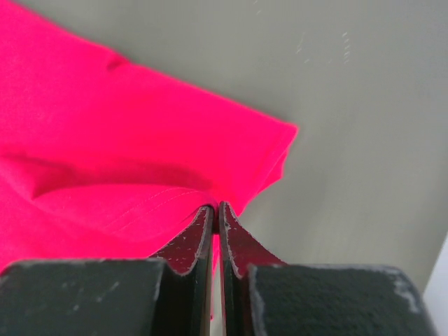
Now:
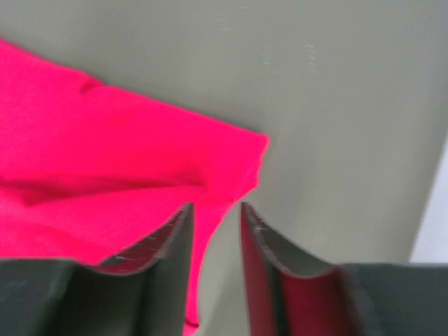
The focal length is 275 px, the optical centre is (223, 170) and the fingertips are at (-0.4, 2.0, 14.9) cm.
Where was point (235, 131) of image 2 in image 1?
[263, 119]
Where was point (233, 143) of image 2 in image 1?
[260, 131]
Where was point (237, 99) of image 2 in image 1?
[266, 85]
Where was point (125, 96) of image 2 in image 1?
[151, 76]
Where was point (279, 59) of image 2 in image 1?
[313, 46]
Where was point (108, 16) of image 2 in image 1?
out of view
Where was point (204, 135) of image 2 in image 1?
[229, 122]
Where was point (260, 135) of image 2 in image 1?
[289, 125]
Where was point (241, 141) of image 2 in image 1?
[269, 130]
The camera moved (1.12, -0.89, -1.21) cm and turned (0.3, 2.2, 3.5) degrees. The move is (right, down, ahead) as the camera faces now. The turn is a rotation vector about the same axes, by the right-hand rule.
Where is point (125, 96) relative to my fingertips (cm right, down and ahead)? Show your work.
In image 1: (151, 76)
Lens distortion: small
With the camera's turn undone = (151, 76) rotated by (-0.3, -2.2, -3.5) degrees = (134, 81)
Parallax in y = 81 - 96 = -15 px
Pixels from centre = 81 - 170 = -89 px
Depth = (focal length * move down - pixels from centre * move ahead) / parallax = (275 * (-0.89) - (-89) * (-1.21)) / (-15) = (-244.75 - 107.69) / (-15) = -352.44 / (-15) = 23.5 cm
Right of the camera = (x - centre x) * depth / focal length = (125 - 223) * 23.5 / 275 = -8.4 cm
Down from the camera = (y - centre y) * depth / focal length = (96 - 170) * 23.5 / 275 = -6.3 cm
Offset = (right, down, depth) - fingertips = (-8.4, -6.3, 23.5) - (-0.4, 2.0, 14.9) = (-8.0, -8.3, 8.6) cm
Would the fingertips close on that exact spot? no
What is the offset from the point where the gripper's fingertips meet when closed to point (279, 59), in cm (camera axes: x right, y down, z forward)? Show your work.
In image 1: (313, 46)
Lens distortion: small
With the camera's turn undone = (313, 46) rotated by (-0.3, -2.2, -3.5) degrees = (294, 44)
Parallax in x = 294 - 279 = 15 px
Pixels from centre = 294 - 223 = 71 px
Depth = (focal length * move right - pixels from centre * move ahead) / parallax = (275 * 1.12 - 71 * (-1.21)) / 15 = (308 - (-85.91)) / 15 = 393.91 / 15 = 26.3 cm
Right of the camera = (x - centre x) * depth / focal length = (279 - 223) * 26.3 / 275 = 5.4 cm
Down from the camera = (y - centre y) * depth / focal length = (59 - 170) * 26.3 / 275 = -10.6 cm
Offset = (right, down, depth) - fingertips = (5.4, -10.6, 26.3) - (-0.4, 2.0, 14.9) = (5.8, -12.6, 11.4) cm
Would the fingertips close on that exact spot? no
